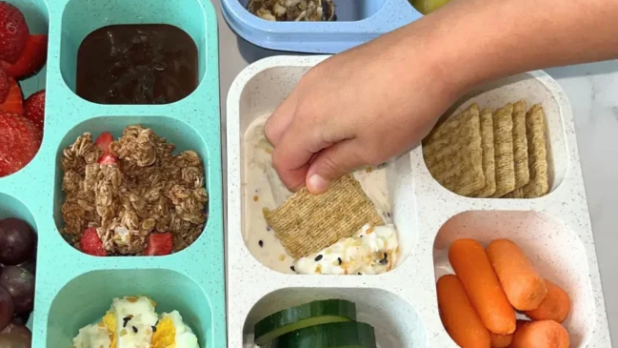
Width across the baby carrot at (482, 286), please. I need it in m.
0.015 m wide.
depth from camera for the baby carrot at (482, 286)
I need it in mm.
Roughly 508 mm.
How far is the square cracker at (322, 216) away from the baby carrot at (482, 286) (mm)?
approx 78 mm
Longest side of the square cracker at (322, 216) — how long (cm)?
I'd put the square cracker at (322, 216) at 4.6 cm.
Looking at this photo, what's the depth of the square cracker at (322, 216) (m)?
Roughly 0.529 m from the viewpoint.
